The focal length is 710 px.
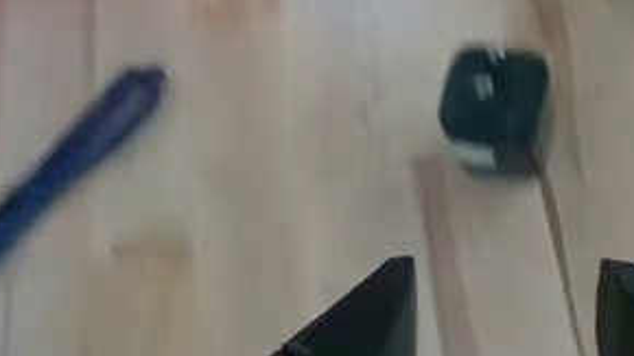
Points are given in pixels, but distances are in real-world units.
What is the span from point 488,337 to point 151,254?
132 millimetres

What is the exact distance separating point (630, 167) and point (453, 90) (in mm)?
69

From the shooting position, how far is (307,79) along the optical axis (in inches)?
11.38

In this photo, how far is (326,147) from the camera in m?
0.275

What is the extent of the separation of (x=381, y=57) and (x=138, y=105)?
0.100 metres

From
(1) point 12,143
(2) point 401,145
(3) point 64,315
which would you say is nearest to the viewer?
(2) point 401,145

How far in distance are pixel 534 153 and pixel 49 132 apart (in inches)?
8.19

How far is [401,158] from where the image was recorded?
10.33 inches

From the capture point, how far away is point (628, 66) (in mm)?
242

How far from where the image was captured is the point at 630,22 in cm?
24.8

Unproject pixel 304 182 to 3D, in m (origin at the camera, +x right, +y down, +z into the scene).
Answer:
(-0.003, 0.002, 0.273)

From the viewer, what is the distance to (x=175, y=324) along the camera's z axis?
0.272 metres

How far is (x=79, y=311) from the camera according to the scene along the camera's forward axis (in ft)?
0.946

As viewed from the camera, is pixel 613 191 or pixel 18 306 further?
pixel 18 306

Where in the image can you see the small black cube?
(497,105)

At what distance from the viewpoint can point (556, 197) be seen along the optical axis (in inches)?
9.30

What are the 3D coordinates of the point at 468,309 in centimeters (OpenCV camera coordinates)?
(5.1, 4.4, 23.4)
